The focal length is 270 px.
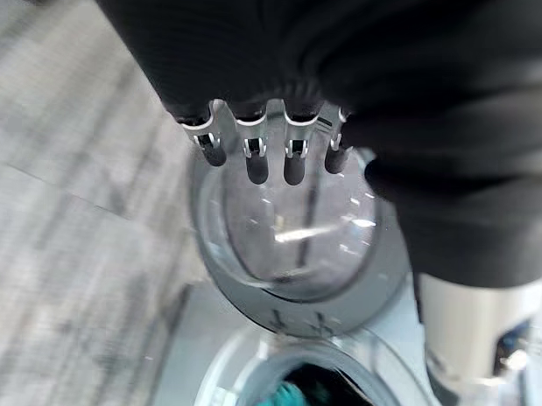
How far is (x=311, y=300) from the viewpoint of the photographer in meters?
0.439

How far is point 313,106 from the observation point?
116mm

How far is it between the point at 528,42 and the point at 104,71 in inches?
32.30

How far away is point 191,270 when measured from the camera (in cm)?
77.2

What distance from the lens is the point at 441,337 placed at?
0.290 ft

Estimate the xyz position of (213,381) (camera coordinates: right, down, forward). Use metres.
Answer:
(-0.114, 0.353, 0.525)

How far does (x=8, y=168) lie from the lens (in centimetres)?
50.8

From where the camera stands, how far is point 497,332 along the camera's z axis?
7.6 cm

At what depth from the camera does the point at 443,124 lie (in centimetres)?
4.5

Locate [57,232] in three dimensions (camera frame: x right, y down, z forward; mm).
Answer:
(-419, 59, 548)

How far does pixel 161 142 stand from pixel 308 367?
65.5cm

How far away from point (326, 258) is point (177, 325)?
0.476 meters

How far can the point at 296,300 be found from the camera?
1.498 ft

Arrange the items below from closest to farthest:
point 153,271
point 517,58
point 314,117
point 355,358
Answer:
point 517,58, point 314,117, point 355,358, point 153,271

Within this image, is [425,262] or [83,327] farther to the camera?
[83,327]

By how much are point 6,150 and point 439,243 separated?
69.2 centimetres

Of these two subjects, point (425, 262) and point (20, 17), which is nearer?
point (425, 262)

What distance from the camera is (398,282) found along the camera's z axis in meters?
0.347

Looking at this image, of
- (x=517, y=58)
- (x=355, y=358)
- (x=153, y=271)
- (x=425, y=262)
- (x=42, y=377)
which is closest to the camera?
(x=517, y=58)

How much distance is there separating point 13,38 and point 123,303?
1.878 feet

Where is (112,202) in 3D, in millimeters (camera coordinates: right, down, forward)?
(-362, 0, 638)

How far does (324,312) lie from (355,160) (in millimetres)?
241

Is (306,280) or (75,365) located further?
(75,365)
